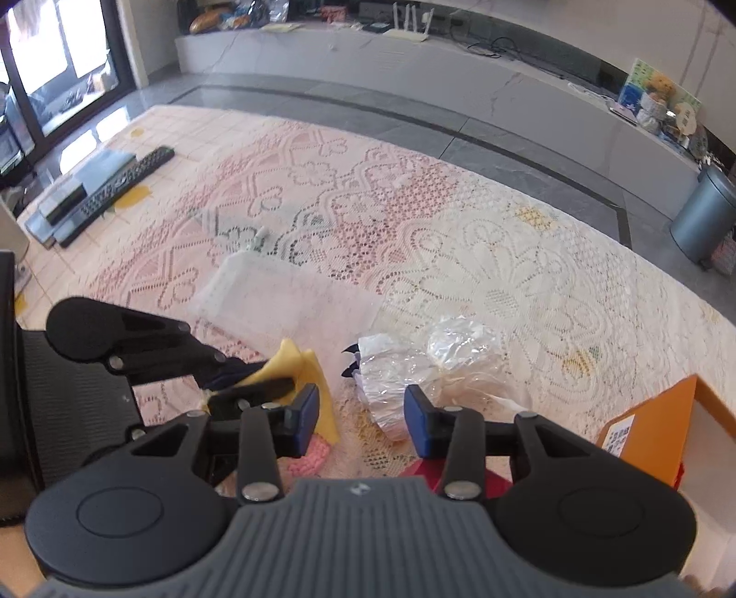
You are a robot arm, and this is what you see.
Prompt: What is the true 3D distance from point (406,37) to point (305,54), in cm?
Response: Best guess: 53.5 centimeters.

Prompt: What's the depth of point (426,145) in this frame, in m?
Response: Roughly 1.150 meters from the viewpoint.

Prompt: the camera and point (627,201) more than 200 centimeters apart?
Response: No

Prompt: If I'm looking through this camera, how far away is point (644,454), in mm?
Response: About 146 millimeters.

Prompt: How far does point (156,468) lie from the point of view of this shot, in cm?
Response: Roughly 5.5 centimeters from the viewpoint.

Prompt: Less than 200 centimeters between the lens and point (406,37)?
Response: Yes

